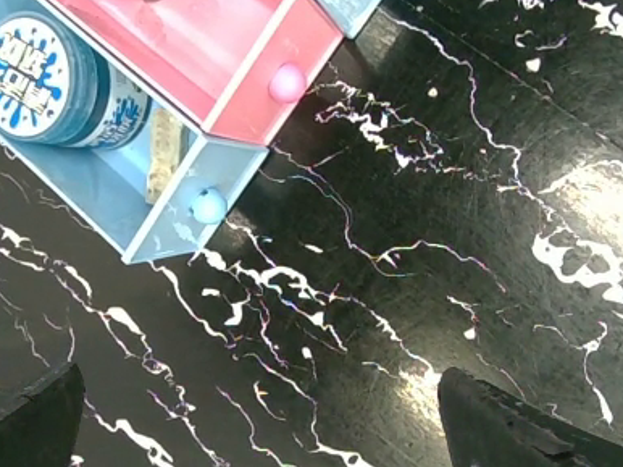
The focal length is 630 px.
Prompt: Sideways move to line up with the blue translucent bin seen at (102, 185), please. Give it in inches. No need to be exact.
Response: 4in left

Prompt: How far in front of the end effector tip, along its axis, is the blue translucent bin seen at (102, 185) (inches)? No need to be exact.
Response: 8in

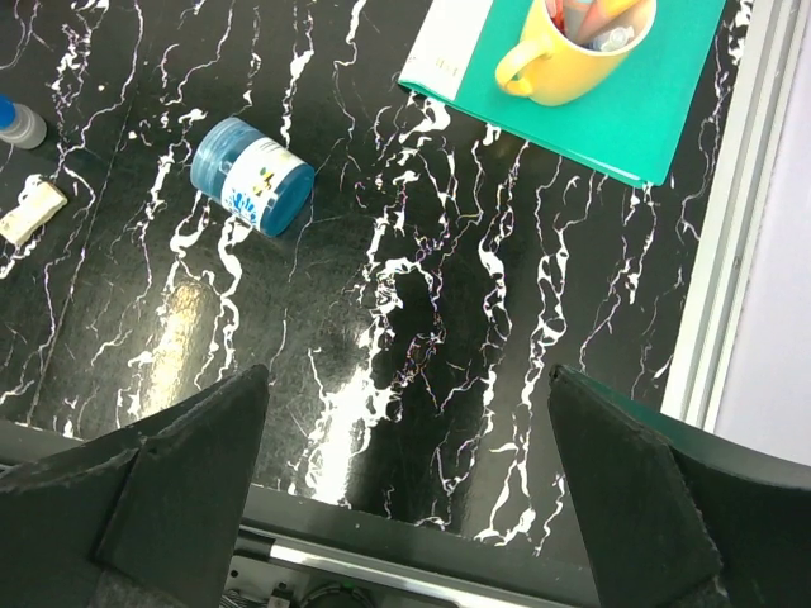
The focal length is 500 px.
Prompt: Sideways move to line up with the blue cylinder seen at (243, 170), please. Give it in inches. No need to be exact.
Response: 5in left

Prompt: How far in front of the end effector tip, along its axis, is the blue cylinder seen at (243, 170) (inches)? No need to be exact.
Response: 9in

